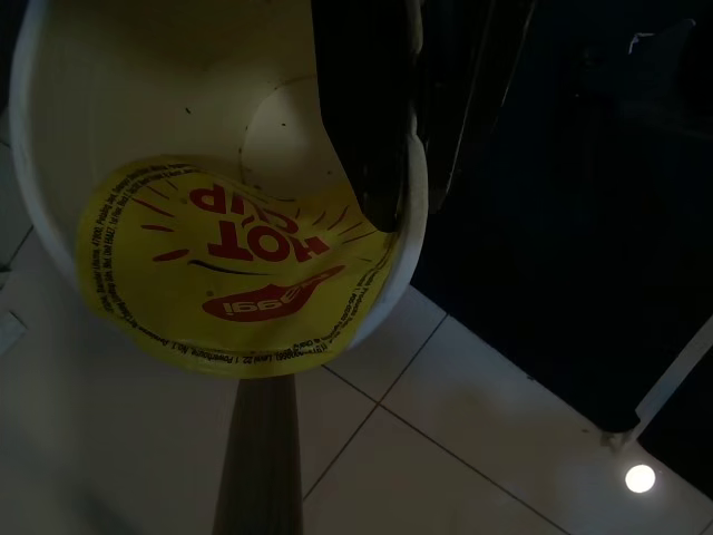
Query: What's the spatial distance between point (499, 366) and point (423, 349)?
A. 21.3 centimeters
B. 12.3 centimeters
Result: B
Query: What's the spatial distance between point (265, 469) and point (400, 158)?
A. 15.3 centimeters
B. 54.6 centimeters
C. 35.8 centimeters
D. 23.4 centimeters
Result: D
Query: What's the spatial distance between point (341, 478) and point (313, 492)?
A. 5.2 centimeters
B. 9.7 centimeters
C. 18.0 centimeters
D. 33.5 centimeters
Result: A
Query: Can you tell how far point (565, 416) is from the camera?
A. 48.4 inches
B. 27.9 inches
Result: B
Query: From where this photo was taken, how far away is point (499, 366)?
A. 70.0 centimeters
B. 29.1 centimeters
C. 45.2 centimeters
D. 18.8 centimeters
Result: A
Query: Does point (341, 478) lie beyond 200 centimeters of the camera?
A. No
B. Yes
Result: A
